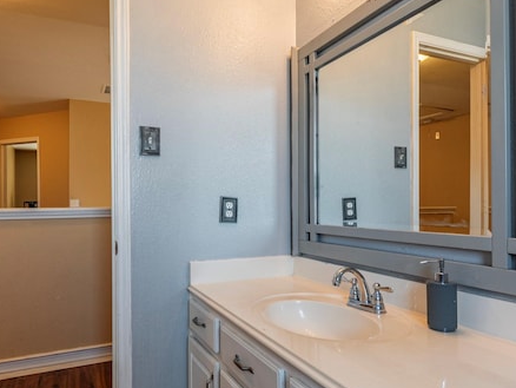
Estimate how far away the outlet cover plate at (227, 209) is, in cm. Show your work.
Edges: (229, 196), (229, 223)
True size ≈ 11.7 cm
Size in the image = 223 - 196 = 27 px
Focal length ≈ 380 px
Depth = focal length × true size / size in the image = 380 × 11.7 / 27 = 164.7 cm
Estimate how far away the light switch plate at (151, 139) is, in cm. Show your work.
Edges: (149, 126), (149, 156)
True size ≈ 12.1 cm
Size in the image = 156 - 126 = 30 px
Depth = focal length × true size / size in the image = 380 × 12.1 / 30 = 153.3 cm
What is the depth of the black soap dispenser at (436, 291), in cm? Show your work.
Edges: (437, 259), (445, 332)
True size ≈ 18.9 cm
Size in the image = √((445 - 437)² + (332 - 259)²) = 73 px
Depth = focal length × true size / size in the image = 380 × 18.9 / 73 = 98.4 cm
